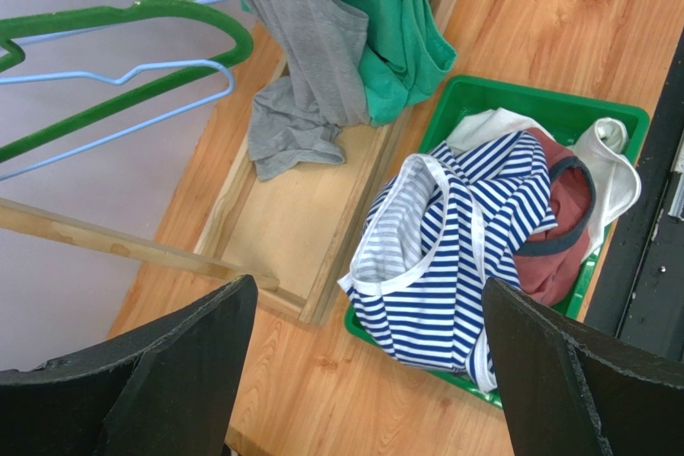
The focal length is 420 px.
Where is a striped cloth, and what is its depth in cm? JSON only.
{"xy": [461, 207], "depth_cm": 39.3}
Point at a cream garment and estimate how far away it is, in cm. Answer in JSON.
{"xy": [599, 147], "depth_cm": 45.9}
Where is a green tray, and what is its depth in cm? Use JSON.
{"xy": [564, 113], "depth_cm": 52.7}
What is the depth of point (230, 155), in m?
0.754
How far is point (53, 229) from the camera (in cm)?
34.2
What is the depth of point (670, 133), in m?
0.524
